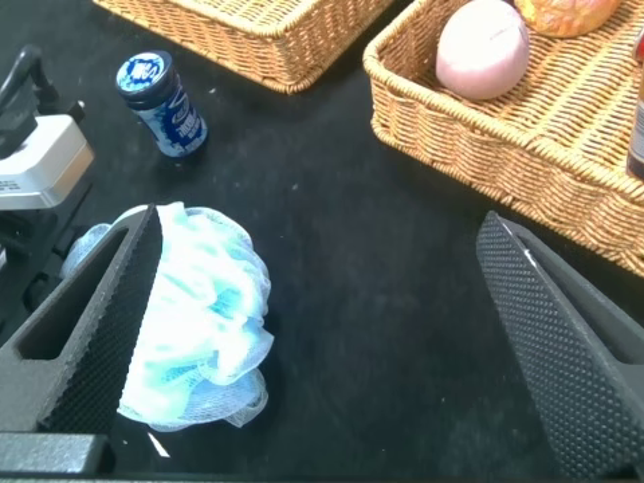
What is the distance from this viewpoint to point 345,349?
0.921 feet

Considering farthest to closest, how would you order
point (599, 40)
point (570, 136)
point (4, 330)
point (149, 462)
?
1. point (599, 40)
2. point (570, 136)
3. point (149, 462)
4. point (4, 330)

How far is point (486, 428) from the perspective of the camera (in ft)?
0.804

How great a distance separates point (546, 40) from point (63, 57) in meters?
0.530

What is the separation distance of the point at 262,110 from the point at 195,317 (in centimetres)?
23.9

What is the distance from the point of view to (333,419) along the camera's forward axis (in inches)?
10.30

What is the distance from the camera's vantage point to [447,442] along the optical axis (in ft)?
0.805

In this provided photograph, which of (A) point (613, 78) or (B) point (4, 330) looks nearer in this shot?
(B) point (4, 330)

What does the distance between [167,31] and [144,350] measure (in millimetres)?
398

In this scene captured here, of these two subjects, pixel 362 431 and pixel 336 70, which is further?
pixel 336 70

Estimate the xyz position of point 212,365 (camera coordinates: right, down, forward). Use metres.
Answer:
(-0.058, 0.066, 0.227)

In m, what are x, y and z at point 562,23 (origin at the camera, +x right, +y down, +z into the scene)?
(0.183, -0.167, 0.348)

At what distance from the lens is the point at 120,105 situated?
1.470ft

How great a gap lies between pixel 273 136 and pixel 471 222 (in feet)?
0.597

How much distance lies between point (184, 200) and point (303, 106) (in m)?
0.135

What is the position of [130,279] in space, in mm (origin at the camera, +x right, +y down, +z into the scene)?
(-46, 9, 101)

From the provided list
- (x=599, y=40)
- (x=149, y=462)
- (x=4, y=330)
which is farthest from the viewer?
(x=599, y=40)

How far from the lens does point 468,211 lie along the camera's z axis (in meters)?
0.311

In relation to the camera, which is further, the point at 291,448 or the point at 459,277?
the point at 459,277

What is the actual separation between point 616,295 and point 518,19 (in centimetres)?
19.6

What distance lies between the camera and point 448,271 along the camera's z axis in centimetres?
29.3

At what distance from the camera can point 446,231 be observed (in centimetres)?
30.7

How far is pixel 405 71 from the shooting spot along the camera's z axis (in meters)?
0.346
